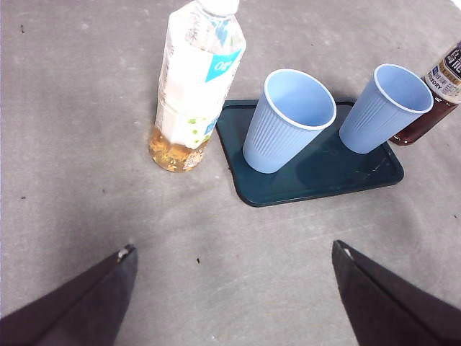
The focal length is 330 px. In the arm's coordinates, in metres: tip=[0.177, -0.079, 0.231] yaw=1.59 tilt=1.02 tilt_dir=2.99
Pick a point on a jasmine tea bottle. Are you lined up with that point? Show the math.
Jasmine tea bottle: at (195, 80)
Spot straight below the gripper: below the picture
Offset right in the picture ≈ -0.020 m
Offset up in the picture ≈ 0.163 m
Picture right, in the arm's axes = (cos(yaw), sin(yaw)) = (cos(1.59), sin(1.59)) = (-0.019, 1.000)
Picture up, in the arm's axes = (-sin(yaw), cos(yaw)) = (-1.000, -0.019)
Move = offset right × picture right + offset up × picture up = -0.020 × (-0.019, 1.000) + 0.163 × (-1.000, -0.019) = (-0.163, -0.023) m
New position = tip + move = (0.177, -0.079) + (-0.163, -0.023) = (0.014, -0.102) m
Length of the move = √((-0.163)² + (-0.023)²) = 0.165 m
Lined up (within 0.02 m)? 0.165 ≥ 0.02, so no
